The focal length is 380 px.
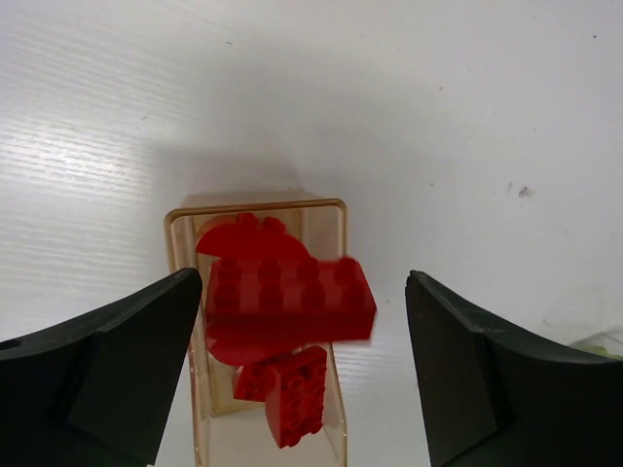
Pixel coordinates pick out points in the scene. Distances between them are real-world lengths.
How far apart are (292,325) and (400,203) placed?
15.0cm

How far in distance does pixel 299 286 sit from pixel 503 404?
0.083 m

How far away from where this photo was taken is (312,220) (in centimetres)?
24.1

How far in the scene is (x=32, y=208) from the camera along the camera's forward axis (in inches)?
7.86

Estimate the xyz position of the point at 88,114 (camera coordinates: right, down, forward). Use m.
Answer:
(-0.116, -0.064, 0.196)

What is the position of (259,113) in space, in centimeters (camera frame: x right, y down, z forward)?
(-3.0, -7.0, 21.7)

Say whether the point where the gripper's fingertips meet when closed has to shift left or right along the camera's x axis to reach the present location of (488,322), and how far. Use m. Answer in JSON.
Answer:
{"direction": "right", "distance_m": 0.048}

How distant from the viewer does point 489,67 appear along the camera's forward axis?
0.246m

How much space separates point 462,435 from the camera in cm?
8.6

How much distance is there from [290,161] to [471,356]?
170 mm

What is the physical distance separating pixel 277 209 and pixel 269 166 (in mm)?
26

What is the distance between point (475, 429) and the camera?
0.079 m

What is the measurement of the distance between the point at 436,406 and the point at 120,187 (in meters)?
0.188

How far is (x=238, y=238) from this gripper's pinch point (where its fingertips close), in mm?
47

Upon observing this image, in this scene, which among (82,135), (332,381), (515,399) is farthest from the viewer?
(332,381)

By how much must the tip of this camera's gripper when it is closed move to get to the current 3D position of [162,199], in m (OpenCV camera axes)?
(-0.078, -0.038, 0.066)

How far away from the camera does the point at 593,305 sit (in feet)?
1.063

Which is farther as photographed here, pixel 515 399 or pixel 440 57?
pixel 440 57

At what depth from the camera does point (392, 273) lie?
10.45 inches

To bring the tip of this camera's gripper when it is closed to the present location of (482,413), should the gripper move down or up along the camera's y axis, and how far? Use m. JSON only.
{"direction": "down", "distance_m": 0.019}

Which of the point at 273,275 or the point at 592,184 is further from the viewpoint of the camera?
the point at 592,184

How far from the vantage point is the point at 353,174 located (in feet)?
0.789

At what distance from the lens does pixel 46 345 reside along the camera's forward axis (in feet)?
0.243

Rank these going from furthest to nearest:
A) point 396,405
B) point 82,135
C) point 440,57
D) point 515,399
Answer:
point 396,405 → point 440,57 → point 82,135 → point 515,399

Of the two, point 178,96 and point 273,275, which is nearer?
point 273,275

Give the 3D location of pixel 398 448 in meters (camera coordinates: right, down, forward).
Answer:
(0.070, 0.171, 0.307)

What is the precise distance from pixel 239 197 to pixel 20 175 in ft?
0.368
